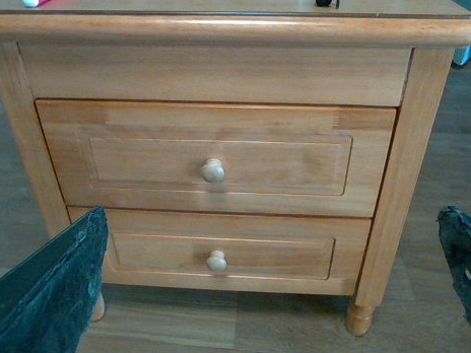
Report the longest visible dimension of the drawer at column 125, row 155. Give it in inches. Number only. 14.4
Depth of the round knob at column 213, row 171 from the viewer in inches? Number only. 16.8
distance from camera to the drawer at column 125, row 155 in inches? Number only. 17.6
